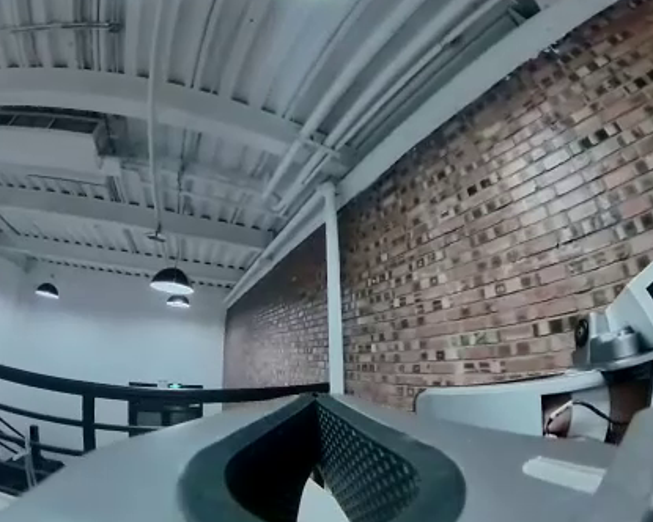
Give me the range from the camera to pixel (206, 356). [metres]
around 5.178 m
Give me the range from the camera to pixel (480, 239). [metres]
around 0.977 m
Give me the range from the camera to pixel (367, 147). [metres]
around 2.145 m
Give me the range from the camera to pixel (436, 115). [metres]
around 1.278 m
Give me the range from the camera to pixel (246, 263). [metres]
around 4.808 m
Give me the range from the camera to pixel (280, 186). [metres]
around 2.480 m
